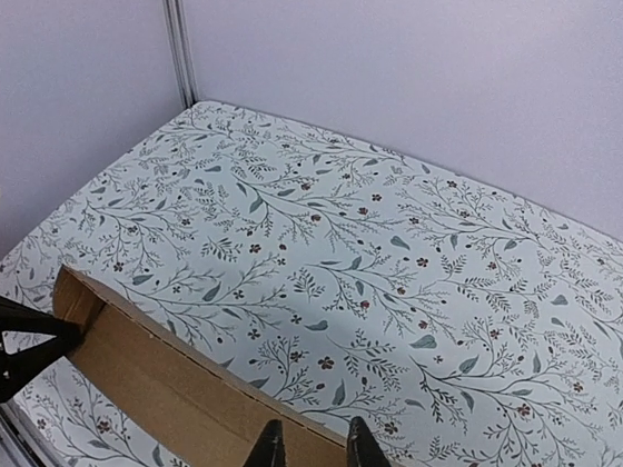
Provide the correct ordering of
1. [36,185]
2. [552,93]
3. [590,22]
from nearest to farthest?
[590,22] < [552,93] < [36,185]

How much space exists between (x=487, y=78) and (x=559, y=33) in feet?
0.453

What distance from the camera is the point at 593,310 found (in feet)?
1.456

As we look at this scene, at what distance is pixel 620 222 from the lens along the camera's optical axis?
520 millimetres

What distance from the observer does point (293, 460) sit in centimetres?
18.5

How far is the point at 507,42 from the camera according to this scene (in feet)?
1.510

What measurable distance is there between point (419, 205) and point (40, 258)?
2.081 ft

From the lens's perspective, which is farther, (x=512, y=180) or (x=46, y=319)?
(x=512, y=180)

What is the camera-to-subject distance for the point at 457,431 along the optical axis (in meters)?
0.352

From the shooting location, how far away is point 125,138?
75.6 cm

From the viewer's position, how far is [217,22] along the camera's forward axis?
69.5cm

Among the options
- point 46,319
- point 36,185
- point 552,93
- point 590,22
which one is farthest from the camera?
point 36,185

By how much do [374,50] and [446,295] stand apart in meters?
0.411

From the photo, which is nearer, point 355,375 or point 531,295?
point 355,375

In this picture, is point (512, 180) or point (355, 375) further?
point (512, 180)

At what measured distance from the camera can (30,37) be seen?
0.464 metres

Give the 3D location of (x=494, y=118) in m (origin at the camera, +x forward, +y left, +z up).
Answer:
(0.550, -0.298, 0.188)

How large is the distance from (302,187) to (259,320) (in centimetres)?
25.4

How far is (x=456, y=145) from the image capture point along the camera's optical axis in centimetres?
62.2

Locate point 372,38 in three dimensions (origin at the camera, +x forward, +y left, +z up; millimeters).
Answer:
(570, -101, 325)

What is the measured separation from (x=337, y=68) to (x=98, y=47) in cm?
46.8

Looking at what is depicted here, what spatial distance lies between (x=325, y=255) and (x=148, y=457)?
345 mm

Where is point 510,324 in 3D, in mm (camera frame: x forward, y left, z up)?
(440, -260, -118)
